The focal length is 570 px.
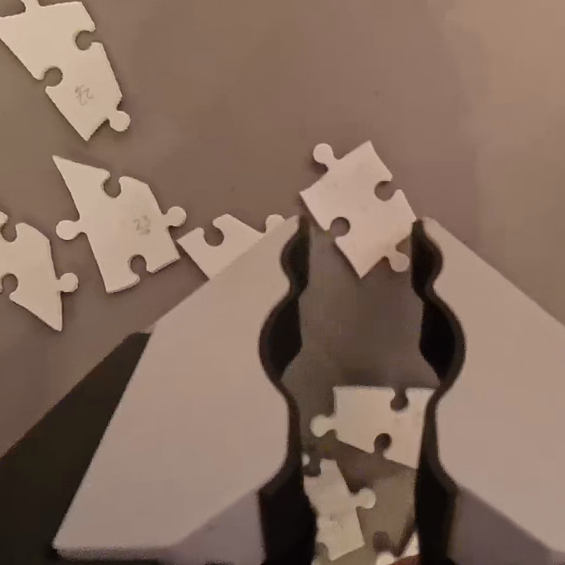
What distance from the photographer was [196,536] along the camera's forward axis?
0.217 ft

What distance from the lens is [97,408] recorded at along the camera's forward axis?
0.09m

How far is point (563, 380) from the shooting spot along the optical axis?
8.0 cm

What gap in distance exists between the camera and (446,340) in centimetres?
9.8

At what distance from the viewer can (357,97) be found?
0.524ft

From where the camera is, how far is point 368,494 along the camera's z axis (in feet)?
0.55

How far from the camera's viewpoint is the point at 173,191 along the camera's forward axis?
17.0 centimetres

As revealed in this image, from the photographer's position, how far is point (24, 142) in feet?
0.57
